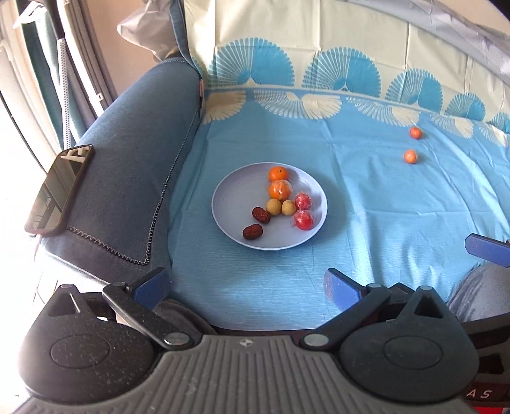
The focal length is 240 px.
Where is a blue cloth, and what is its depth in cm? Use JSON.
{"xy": [399, 222], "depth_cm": 38.6}
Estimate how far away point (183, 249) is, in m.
0.366
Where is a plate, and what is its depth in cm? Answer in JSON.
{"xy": [241, 191], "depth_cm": 44.6}
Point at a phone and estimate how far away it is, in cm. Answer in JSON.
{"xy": [55, 197], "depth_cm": 24.4}
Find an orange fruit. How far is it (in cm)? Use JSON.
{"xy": [277, 173], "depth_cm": 44.6}
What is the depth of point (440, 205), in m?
0.397
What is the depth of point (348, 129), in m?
0.577
